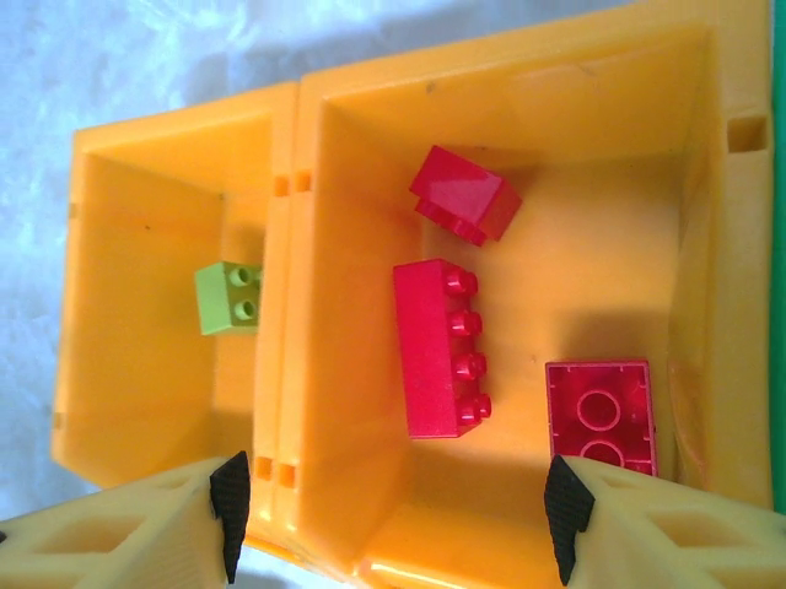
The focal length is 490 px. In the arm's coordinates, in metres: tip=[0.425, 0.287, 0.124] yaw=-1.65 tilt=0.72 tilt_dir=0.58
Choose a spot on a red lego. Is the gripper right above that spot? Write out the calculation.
Red lego: pixel (443, 367)
Going straight down, the gripper lands at: (525, 415)
Error right in the image ≈ -0.021 m
Error up in the image ≈ 0.019 m
Image right, in the arm's axes = (cos(yaw), sin(yaw)) = (cos(-1.65), sin(-1.65)) = (-0.079, -0.997)
Image up, in the arm's axes = (-sin(yaw), cos(yaw)) = (0.997, -0.079)
Move = error right × image right + error up × image up = -0.021 × (-0.079, -0.997) + 0.019 × (0.997, -0.079) = (0.021, 0.019) m
Goal = tip + move = (0.425, 0.287) + (0.021, 0.019) = (0.446, 0.306) m
Length of the move = √(0.021² + 0.019²) = 0.028 m
Lined up (within 0.02 m)? 0.028 ≥ 0.02, so no
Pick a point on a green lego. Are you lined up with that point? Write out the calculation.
Green lego: pixel (227, 285)
Going straight down, the gripper lands at: (525, 415)
Error right in the image ≈ -0.124 m
Error up in the image ≈ 0.054 m
Image right, in the arm's axes = (cos(yaw), sin(yaw)) = (cos(-1.65), sin(-1.65)) = (-0.079, -0.997)
Image up, in the arm's axes = (-sin(yaw), cos(yaw)) = (0.997, -0.079)
Move = error right × image right + error up × image up = -0.124 × (-0.079, -0.997) + 0.054 × (0.997, -0.079) = (0.064, 0.119) m
Goal = tip + move = (0.425, 0.287) + (0.064, 0.119) = (0.489, 0.406) m
Length of the move = √(0.064² + 0.119²) = 0.135 m
Lined up (within 0.02 m)? 0.135 ≥ 0.02, so no
